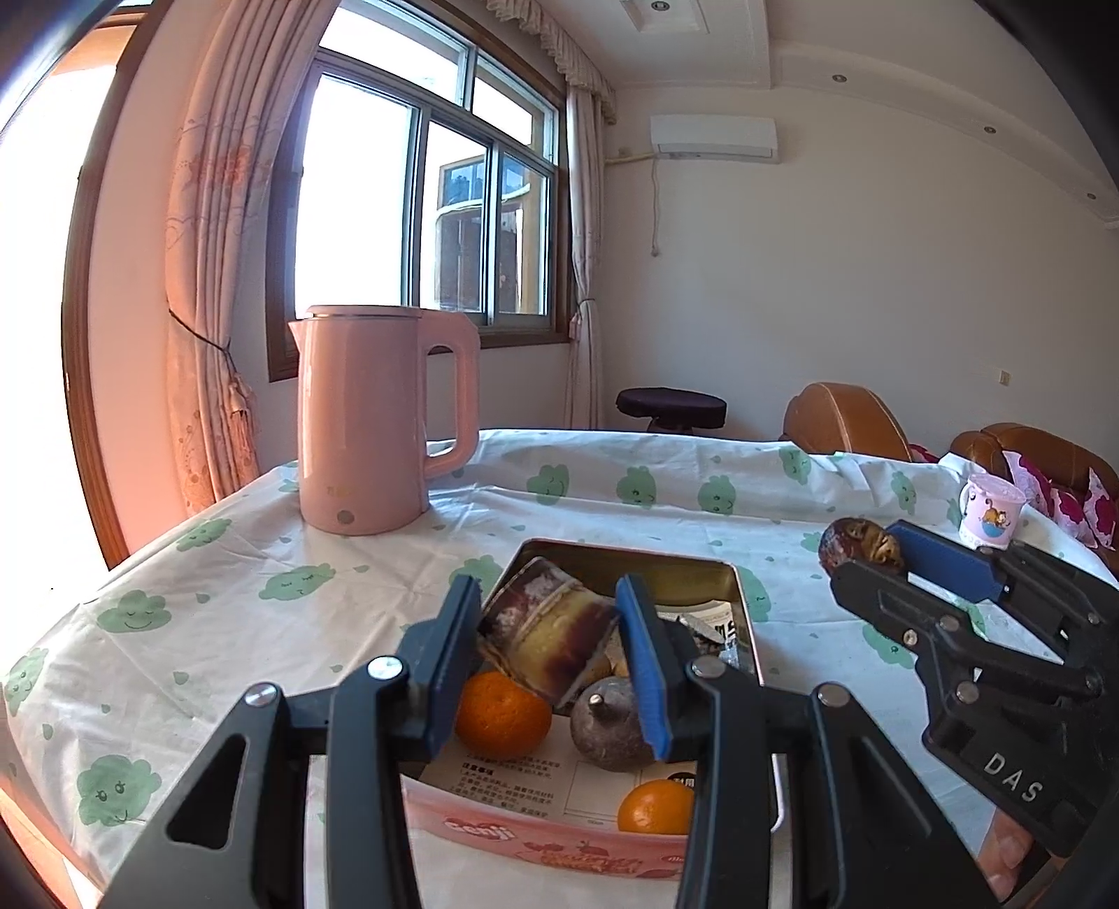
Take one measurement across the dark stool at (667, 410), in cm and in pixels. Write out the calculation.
True span ≈ 56.7 cm
Opposite edges: (616, 406), (726, 415)
Apparent span = √((726 - 616)² + (415 - 406)²) = 110 px
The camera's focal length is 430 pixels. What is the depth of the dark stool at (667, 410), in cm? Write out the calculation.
Depth = focal length × true span / apparent span = 430 × 56.7 / 110 = 221.6 cm
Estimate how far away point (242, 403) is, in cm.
71.5
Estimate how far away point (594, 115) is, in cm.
187.6
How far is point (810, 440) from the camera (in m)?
1.526
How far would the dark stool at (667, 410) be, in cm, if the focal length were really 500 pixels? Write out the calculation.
Depth = focal length × true span / apparent span = 500 × 56.7 / 110 = 257.7 cm
